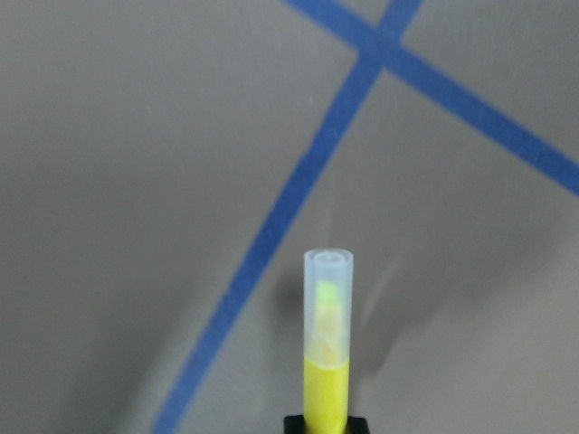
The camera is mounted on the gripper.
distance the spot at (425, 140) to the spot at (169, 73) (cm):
10.2
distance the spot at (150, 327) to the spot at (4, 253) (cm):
6.7
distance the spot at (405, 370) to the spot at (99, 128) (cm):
16.2
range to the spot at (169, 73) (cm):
15.8
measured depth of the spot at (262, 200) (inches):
6.6
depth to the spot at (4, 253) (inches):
6.8
